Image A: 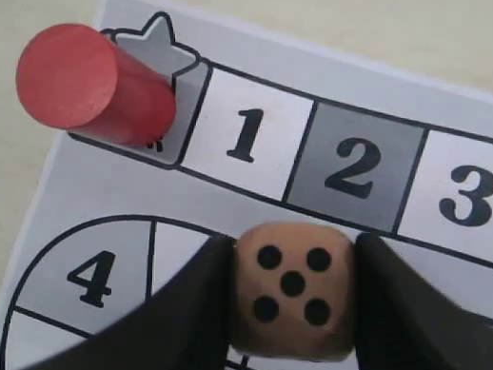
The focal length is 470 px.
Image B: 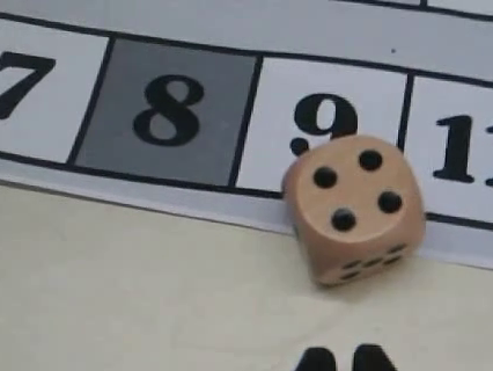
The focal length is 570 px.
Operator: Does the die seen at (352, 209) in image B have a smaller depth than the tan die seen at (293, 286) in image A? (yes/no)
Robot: No
